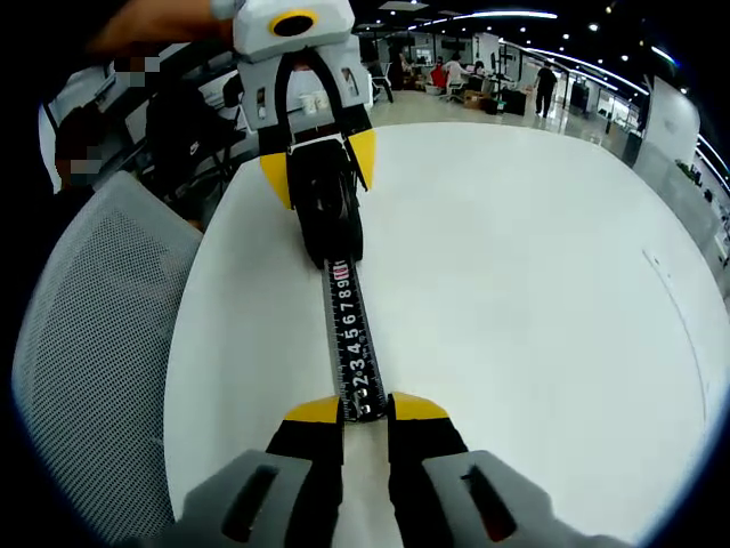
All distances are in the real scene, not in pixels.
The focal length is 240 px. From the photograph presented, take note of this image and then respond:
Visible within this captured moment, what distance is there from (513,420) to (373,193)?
252 millimetres

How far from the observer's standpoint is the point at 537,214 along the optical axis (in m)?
0.218

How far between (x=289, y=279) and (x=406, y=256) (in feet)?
0.327

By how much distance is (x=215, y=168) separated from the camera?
2.583 feet

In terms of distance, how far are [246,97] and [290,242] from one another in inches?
5.59

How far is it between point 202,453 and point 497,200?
36.4cm

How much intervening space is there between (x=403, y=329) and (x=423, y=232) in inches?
3.85

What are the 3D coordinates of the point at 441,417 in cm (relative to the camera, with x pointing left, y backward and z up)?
(-3.0, -8.3, -5.4)

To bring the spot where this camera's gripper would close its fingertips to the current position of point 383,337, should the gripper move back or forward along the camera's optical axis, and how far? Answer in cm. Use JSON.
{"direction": "forward", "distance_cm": 2.9}

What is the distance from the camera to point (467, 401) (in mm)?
122

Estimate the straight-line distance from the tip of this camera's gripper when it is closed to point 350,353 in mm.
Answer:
27

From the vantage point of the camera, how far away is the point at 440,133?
1.260 feet

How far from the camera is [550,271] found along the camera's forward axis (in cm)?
17.0

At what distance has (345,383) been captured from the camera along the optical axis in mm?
119

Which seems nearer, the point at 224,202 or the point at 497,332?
the point at 497,332

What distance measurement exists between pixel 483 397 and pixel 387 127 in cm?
49.5

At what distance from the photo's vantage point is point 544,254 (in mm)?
182

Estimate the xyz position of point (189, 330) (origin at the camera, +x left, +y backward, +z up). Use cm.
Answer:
(16.2, -17.2, -4.3)

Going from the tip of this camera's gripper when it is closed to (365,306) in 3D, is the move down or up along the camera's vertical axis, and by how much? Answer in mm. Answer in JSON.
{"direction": "up", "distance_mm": 45}

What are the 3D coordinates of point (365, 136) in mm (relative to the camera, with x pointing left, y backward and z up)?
(2, -154, 107)

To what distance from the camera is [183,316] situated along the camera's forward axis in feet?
0.600

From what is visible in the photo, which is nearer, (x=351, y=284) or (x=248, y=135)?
(x=351, y=284)

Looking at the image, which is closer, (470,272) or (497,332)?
(497,332)

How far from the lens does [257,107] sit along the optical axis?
13.0 centimetres

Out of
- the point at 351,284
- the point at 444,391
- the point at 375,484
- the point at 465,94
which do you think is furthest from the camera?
the point at 465,94

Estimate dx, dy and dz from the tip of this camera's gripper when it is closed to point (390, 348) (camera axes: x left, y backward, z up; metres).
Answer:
(-0.010, -0.024, 0.020)

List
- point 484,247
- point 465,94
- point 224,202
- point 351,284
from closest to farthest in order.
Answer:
point 351,284
point 484,247
point 224,202
point 465,94
